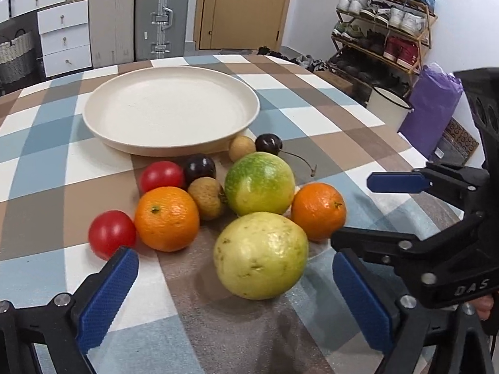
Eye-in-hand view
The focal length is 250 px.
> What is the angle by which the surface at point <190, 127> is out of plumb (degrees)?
90
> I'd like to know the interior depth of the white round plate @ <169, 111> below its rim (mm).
26
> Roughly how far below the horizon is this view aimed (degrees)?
45
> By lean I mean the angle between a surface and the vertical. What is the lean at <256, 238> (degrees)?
74
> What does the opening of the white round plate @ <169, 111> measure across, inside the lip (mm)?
190
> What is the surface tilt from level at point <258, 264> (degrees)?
40
